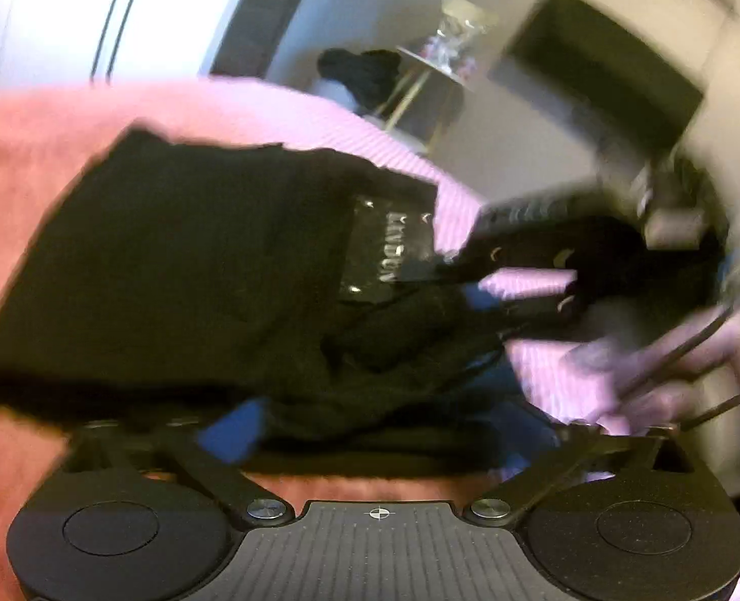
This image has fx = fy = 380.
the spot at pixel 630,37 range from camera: 1.3 m.
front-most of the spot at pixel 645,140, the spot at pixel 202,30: The spot at pixel 202,30.
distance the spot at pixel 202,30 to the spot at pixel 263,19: 1.5 m.
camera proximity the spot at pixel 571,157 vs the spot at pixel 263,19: The spot at pixel 571,157.
